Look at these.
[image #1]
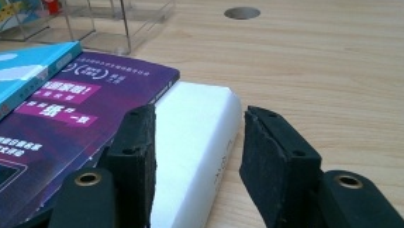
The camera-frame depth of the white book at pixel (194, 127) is 0.184 metres.
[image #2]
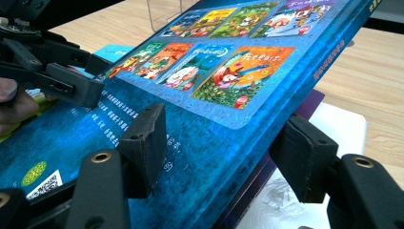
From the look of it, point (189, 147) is 0.088 metres from the camera.
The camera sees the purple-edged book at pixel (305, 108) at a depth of 0.200 metres.
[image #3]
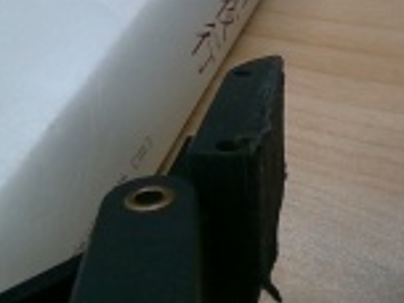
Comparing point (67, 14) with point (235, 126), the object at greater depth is point (67, 14).
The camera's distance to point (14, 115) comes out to 0.114 metres.
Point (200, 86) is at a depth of 0.147 metres.
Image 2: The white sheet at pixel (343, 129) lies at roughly 0.189 metres from the camera.
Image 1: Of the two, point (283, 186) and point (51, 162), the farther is point (51, 162).
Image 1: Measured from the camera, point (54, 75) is 0.226 metres away.
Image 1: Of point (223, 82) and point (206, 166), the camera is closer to point (206, 166).
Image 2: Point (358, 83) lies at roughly 0.297 metres from the camera.
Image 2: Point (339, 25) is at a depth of 0.097 metres.
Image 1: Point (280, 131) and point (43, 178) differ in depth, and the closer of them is point (280, 131).
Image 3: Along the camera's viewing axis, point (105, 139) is 0.119 metres out.
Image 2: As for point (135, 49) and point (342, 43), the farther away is point (135, 49).
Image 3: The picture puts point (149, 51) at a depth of 0.128 metres.
